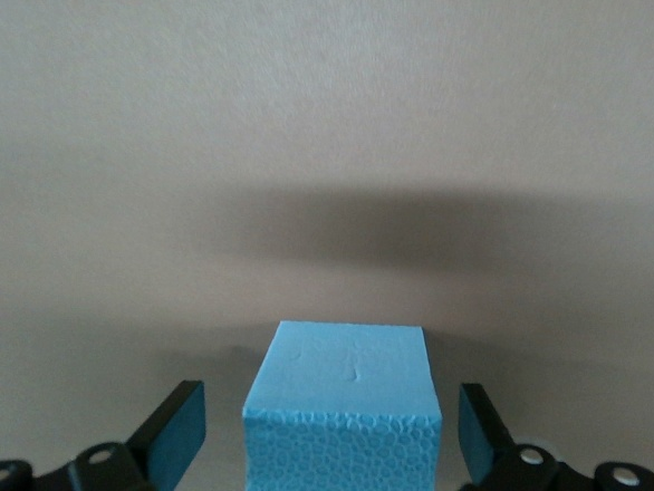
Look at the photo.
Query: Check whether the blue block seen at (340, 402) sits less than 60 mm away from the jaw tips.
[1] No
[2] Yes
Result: 2
